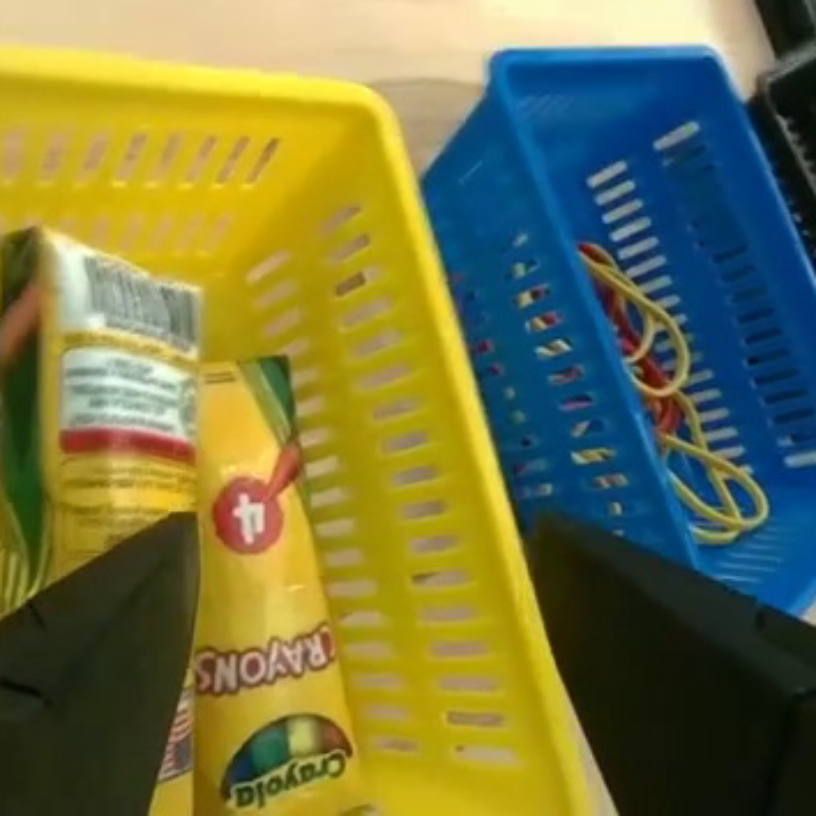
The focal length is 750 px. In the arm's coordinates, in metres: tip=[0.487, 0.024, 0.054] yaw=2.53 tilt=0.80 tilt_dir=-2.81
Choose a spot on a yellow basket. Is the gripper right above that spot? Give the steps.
Yellow basket: at (418, 448)
Going straight down, the gripper lands at: (241, 557)
Offset right in the picture ≈ 0.030 m
Offset up in the picture ≈ 0.022 m
Picture right, in the arm's axes = (cos(yaw), sin(yaw)) = (cos(2.53), sin(2.53)) = (-0.819, 0.574)
Picture up, in the arm's axes = (-sin(yaw), cos(yaw)) = (-0.574, -0.819)
Move = offset right × picture right + offset up × picture up = 0.030 × (-0.819, 0.574) + 0.022 × (-0.574, -0.819) = (-0.037, -0.001) m
New position = tip + move = (0.487, 0.024) + (-0.037, -0.001) = (0.450, 0.023) m
Length of the move = √((-0.037)² + (-0.001)²) = 0.037 m
Lined up (within 0.02 m)? 0.037 ≥ 0.02, so no
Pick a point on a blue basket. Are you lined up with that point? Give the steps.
Blue basket: at (644, 194)
Going straight down, the gripper lands at: (241, 557)
Offset right in the picture ≈ 0.148 m
Offset up in the picture ≈ 0.126 m
Picture right, in the arm's axes = (cos(yaw), sin(yaw)) = (cos(2.53), sin(2.53)) = (-0.819, 0.574)
Picture up, in the arm's axes = (-sin(yaw), cos(yaw)) = (-0.574, -0.819)
Move = offset right × picture right + offset up × picture up = 0.148 × (-0.819, 0.574) + 0.126 × (-0.574, -0.819) = (-0.194, -0.018) m
New position = tip + move = (0.487, 0.024) + (-0.194, -0.018) = (0.293, 0.006) m
Length of the move = √((-0.194)² + (-0.018)²) = 0.195 m
Lined up (within 0.02 m)? 0.195 ≥ 0.02, so no
